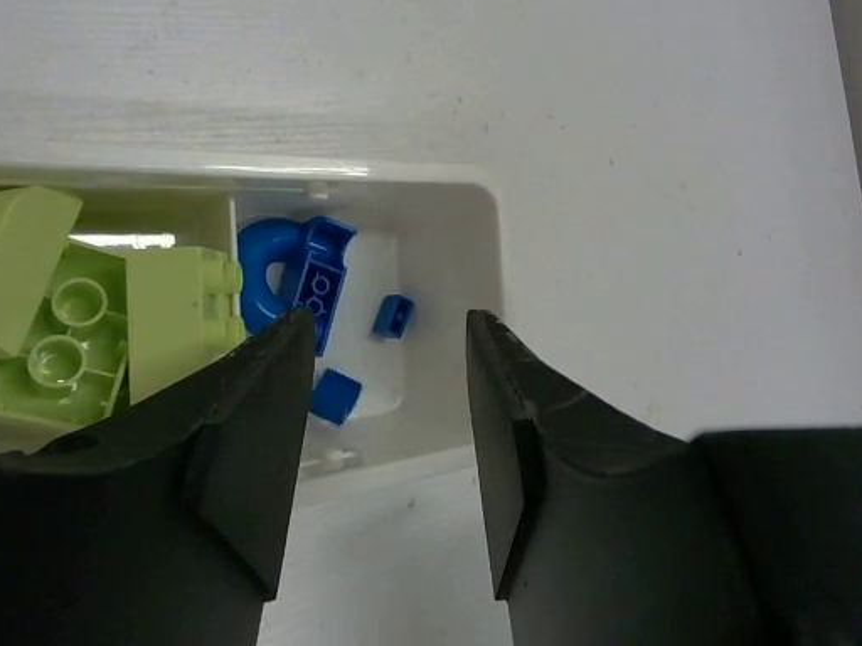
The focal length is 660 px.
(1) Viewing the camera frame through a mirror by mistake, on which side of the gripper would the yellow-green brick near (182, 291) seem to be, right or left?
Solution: Right
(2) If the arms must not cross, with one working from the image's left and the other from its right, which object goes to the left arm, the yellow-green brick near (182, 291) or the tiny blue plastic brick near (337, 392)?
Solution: The yellow-green brick
